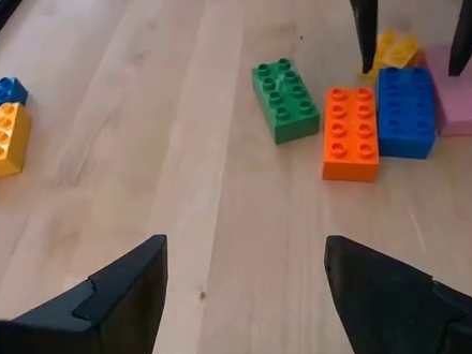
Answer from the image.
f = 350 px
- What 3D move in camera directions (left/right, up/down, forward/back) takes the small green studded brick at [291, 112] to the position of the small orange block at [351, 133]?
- right by 3.4 centimetres; down by 1.8 centimetres; back by 1.9 centimetres
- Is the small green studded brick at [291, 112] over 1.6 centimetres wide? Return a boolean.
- true
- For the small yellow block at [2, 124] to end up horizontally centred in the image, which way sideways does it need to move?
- right
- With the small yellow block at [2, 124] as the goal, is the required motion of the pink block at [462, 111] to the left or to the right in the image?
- left
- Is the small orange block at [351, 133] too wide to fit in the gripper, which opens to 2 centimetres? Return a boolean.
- true
